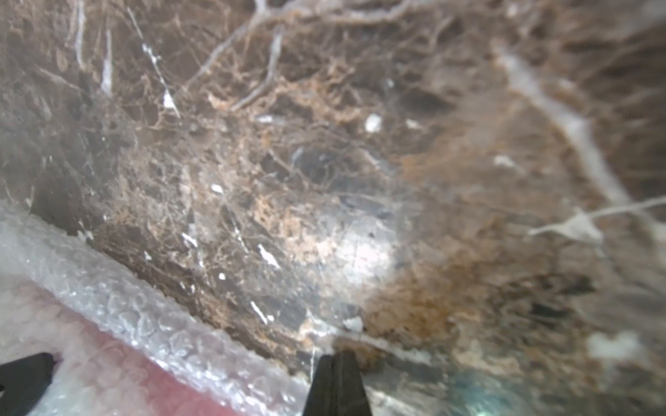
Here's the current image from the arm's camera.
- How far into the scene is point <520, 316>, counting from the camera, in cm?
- About 6.4 cm
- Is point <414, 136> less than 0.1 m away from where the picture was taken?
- Yes
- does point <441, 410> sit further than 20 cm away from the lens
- No
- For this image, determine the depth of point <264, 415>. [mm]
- About 114 mm
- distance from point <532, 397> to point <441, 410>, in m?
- About 0.026 m
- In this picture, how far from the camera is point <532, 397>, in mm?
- About 68 mm
